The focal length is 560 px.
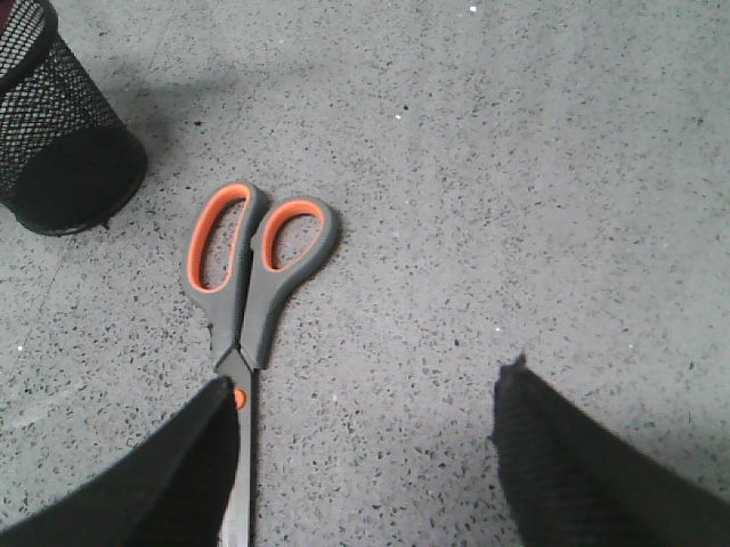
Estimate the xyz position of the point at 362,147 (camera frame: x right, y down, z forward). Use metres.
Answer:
(-0.004, -0.066, 0.320)

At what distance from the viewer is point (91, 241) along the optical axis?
31.1 cm

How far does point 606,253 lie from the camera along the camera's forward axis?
26.1cm

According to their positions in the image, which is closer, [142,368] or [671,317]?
[671,317]

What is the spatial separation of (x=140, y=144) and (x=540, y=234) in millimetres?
240

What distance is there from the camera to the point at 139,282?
292mm

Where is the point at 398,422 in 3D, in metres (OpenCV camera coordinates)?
(0.012, 0.067, 0.234)

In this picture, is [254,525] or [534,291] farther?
[534,291]

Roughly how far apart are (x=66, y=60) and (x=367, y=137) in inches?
6.12

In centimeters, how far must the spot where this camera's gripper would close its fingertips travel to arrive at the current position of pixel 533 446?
3.6

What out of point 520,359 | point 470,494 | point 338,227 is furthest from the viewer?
point 338,227

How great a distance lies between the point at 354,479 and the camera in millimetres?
225

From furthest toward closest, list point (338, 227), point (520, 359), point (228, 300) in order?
1. point (338, 227)
2. point (228, 300)
3. point (520, 359)

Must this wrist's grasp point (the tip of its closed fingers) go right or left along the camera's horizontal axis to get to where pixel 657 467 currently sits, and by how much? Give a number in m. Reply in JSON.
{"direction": "right", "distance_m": 0.038}

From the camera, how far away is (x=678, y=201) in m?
0.27

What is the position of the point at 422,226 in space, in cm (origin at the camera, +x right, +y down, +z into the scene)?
(2.7, -1.8, 28.5)

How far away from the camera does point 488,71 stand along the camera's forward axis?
338 mm

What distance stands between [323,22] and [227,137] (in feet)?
0.38

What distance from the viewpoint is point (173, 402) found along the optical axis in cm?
25.4

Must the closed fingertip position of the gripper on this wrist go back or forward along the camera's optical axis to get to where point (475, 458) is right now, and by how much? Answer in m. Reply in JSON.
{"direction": "forward", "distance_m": 0.105}

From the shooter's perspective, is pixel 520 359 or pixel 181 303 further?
pixel 181 303

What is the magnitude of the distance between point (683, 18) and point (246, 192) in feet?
0.91

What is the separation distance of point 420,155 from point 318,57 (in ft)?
0.37

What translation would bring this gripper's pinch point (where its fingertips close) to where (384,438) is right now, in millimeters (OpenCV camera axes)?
(6, 41, 115)

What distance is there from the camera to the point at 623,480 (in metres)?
0.07

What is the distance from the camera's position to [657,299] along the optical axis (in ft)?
0.81

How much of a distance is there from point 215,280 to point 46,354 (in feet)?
0.29
